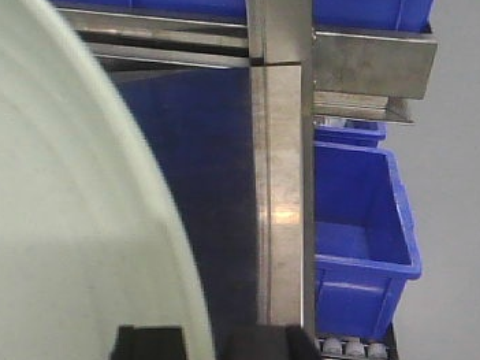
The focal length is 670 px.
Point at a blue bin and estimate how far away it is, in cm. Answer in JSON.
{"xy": [356, 290], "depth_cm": 110.9}
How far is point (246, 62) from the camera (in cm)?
72.4
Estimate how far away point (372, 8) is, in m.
0.723
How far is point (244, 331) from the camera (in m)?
0.107
